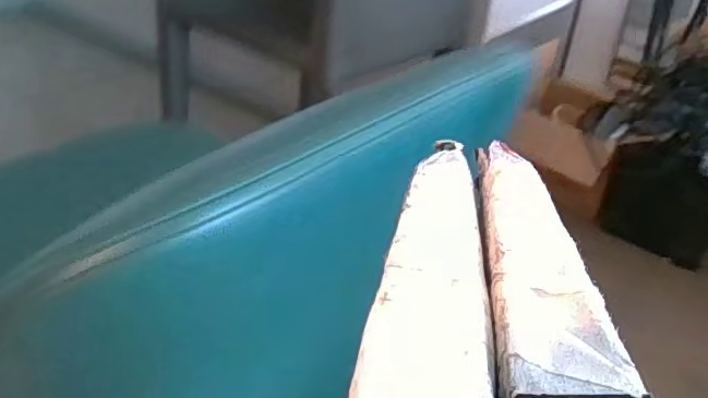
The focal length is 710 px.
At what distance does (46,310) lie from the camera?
0.818ft

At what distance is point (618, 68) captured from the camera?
6.613 ft

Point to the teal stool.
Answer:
(146, 320)

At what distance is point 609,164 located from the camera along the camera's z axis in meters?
1.724

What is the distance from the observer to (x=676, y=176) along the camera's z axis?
5.293ft

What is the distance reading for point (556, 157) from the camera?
175.5 cm
